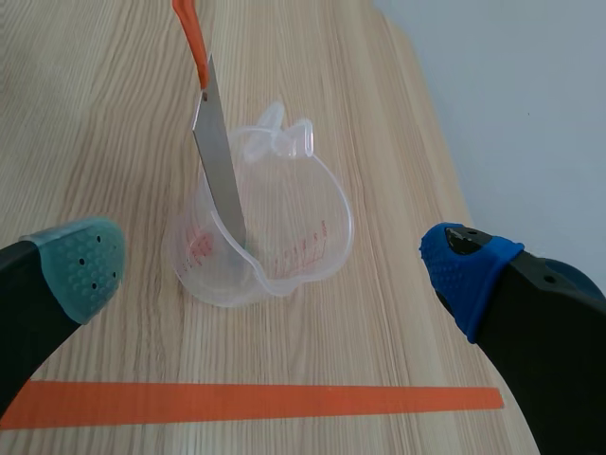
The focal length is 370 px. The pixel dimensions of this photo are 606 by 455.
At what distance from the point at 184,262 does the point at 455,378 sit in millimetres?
281

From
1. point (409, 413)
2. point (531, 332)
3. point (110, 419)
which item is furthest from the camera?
point (409, 413)

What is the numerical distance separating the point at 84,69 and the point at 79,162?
80mm

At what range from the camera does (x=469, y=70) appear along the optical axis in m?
0.73

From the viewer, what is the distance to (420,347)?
34.0cm

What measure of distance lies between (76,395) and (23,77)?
0.20 meters

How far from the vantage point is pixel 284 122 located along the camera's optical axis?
36.8 cm

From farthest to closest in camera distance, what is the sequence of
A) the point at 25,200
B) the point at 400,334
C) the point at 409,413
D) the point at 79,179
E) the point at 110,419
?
the point at 400,334
the point at 409,413
the point at 79,179
the point at 25,200
the point at 110,419

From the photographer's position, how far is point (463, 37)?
0.70 metres

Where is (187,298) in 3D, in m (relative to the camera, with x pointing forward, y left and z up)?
(0.233, 0.077, -0.046)

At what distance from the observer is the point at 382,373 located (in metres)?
0.30

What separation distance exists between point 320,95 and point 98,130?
25.3 centimetres

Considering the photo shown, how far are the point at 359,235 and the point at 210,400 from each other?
0.20m

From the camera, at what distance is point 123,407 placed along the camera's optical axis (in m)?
0.19

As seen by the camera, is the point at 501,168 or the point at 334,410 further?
the point at 501,168

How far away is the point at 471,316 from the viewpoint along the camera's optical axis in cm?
9.5

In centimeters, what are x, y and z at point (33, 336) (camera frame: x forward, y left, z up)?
(7.8, 5.9, -2.4)

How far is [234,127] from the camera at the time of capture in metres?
0.32

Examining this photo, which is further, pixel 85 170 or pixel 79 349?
pixel 85 170

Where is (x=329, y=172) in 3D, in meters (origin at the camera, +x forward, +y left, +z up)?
(0.227, -0.012, 0.032)

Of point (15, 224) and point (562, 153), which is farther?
point (562, 153)

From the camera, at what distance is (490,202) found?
35.16 inches

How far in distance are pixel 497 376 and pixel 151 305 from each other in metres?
0.36
